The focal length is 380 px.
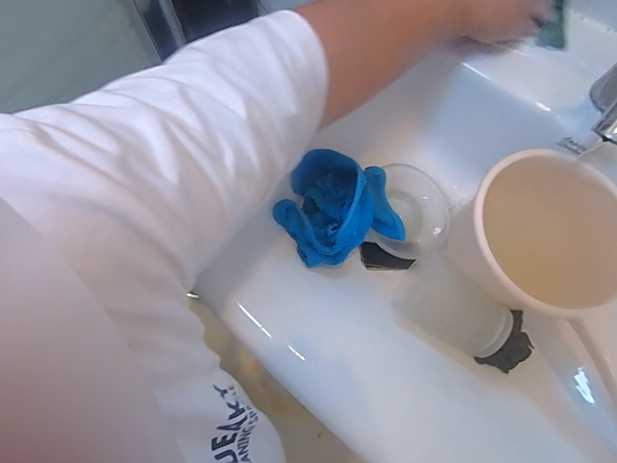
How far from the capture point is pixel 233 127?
196 mm

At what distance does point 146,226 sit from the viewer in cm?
14.8

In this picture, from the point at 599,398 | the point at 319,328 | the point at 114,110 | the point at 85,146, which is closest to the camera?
the point at 85,146

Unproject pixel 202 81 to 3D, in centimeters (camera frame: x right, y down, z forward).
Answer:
(-5.6, -7.8, 20.0)

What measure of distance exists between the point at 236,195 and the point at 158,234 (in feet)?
0.164

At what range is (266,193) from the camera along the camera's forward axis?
0.213 metres

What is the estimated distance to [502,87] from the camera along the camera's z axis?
1.232 ft

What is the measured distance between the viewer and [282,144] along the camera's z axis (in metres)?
0.222

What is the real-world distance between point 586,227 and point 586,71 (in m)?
0.150

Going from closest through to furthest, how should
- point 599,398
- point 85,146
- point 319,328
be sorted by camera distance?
point 85,146, point 319,328, point 599,398

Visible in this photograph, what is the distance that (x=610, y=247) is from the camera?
34.3cm

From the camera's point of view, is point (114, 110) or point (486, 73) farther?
point (486, 73)

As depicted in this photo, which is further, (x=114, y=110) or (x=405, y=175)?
(x=405, y=175)

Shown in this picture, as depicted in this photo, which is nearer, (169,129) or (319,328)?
(169,129)

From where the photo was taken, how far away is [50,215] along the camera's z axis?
0.412ft

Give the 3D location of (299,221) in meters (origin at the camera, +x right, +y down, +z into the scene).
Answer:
(-0.009, -0.010, 0.364)

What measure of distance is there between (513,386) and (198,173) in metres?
0.345

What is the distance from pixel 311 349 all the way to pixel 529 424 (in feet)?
0.665

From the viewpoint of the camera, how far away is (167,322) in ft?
0.534

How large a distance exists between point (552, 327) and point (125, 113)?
17.12 inches

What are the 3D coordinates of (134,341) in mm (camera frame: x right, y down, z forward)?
(-67, 42, 145)

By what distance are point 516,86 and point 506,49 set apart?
0.039 m

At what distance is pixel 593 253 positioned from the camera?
35.2 cm
